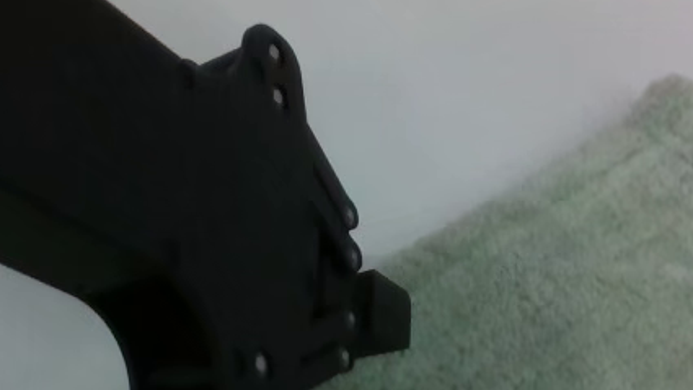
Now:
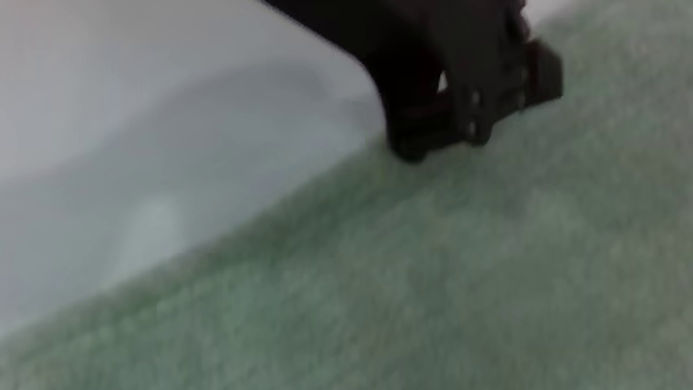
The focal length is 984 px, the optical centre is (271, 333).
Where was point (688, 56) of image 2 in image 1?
[606, 304]
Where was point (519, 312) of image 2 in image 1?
out of view
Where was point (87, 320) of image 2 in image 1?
out of view
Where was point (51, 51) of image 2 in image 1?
out of view
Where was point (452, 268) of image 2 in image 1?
out of view
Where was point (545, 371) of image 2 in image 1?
out of view
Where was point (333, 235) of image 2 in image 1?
out of view
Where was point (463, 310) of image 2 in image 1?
out of view
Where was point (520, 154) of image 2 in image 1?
out of view
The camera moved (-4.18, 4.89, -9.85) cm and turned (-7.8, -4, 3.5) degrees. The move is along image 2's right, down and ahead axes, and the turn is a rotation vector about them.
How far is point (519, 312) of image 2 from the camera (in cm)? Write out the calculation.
Match in image 1: out of view, so can't triangulate
Estimated depth ≈ 31.6 cm
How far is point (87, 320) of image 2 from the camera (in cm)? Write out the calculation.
Match in image 1: out of view, so can't triangulate
Estimated depth ≈ 32.2 cm
